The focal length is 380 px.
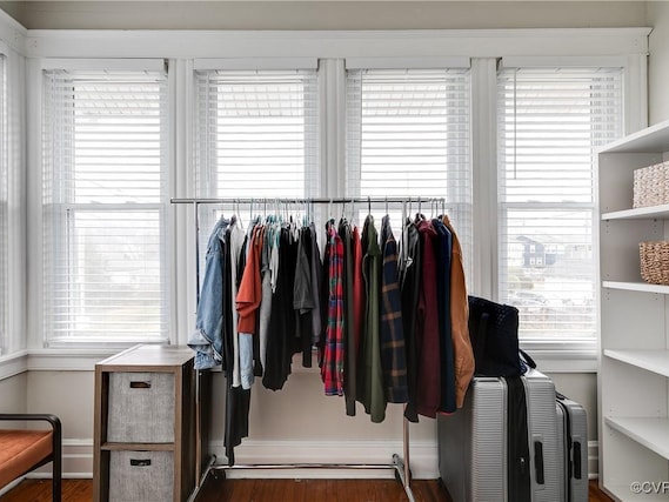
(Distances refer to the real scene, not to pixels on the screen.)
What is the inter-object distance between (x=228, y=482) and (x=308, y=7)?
2.78 meters

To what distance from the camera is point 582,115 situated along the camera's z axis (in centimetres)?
228

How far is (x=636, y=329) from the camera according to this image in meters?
2.07

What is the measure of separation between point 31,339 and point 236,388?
1381 millimetres

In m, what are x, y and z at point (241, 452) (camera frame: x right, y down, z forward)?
(-0.54, 1.17, 2.20)

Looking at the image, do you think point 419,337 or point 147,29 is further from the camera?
point 147,29

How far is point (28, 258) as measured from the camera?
220 centimetres

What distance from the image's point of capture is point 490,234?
2251 mm

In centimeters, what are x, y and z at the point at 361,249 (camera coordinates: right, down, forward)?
(12, -1, 172)

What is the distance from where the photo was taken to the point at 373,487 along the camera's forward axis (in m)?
2.09

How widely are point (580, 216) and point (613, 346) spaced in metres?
0.75

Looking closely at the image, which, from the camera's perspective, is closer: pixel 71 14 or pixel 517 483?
pixel 517 483

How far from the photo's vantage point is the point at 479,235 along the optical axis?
2.25 metres

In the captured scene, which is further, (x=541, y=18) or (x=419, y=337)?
(x=541, y=18)

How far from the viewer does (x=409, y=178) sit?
2258 millimetres

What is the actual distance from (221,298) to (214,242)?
256 millimetres

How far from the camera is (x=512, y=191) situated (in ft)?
7.51

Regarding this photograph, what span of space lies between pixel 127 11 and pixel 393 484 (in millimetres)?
3123

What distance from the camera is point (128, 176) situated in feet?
7.34

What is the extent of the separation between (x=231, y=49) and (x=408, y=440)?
2.40 m

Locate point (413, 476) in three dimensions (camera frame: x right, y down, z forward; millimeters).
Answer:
(451, 1297, 2196)
